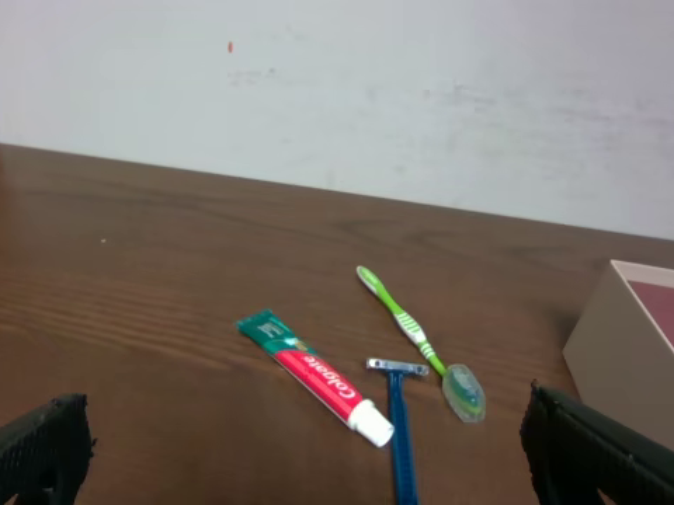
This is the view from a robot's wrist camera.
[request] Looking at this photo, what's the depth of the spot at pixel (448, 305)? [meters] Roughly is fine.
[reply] 0.43 m
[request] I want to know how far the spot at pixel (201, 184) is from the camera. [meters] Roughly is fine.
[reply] 0.60 m
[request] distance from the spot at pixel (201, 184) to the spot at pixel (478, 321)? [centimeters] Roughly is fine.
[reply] 39 cm
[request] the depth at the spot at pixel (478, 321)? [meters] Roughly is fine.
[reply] 0.41 m
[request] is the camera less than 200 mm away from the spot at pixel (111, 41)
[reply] no
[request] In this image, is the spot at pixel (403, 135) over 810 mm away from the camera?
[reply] no
